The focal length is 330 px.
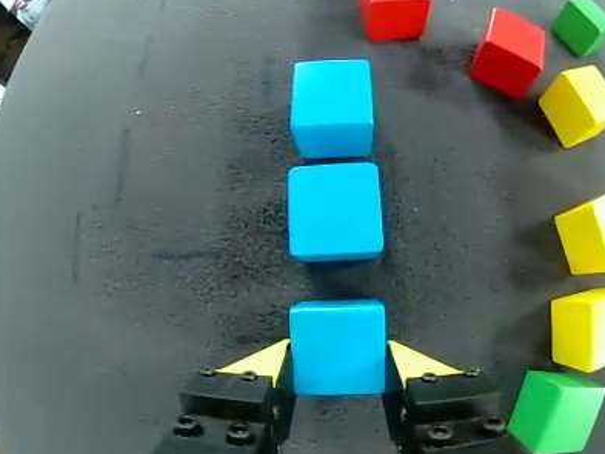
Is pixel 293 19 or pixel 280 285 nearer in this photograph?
pixel 280 285

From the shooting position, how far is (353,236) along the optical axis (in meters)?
0.102

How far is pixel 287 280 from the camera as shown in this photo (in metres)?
0.133

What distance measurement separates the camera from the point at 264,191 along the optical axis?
0.141 metres

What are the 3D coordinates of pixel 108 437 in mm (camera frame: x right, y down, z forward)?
(-114, 118, 131)

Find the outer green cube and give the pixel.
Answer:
(585, 23)

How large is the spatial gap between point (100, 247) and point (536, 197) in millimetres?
220

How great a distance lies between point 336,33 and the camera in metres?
0.152

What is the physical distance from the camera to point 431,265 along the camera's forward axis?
12.5 centimetres

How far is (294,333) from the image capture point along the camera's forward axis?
0.099 m

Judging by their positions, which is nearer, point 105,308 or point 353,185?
point 353,185

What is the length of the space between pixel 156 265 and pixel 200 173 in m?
0.048

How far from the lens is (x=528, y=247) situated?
0.119 m

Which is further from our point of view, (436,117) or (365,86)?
(436,117)

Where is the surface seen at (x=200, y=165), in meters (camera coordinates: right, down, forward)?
(-0.049, -0.029, 0.148)

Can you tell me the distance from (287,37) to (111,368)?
199mm

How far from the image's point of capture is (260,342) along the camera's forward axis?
0.425 feet

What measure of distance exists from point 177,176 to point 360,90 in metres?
0.094
